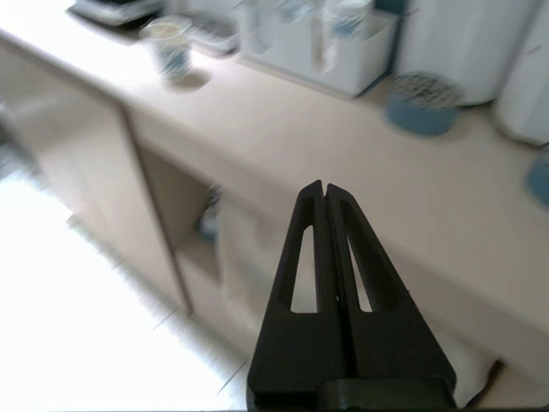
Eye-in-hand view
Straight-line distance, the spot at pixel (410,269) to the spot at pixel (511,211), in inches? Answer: I get 6.5 inches.
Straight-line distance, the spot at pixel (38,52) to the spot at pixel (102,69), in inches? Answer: I get 7.7 inches.
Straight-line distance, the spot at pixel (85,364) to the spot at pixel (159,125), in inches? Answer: I get 37.1 inches.
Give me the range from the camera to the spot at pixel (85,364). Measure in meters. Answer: About 1.245 meters.
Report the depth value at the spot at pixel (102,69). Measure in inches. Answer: Maybe 31.1 inches.
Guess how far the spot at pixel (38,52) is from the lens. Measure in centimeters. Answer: Its depth is about 86.4 centimeters.
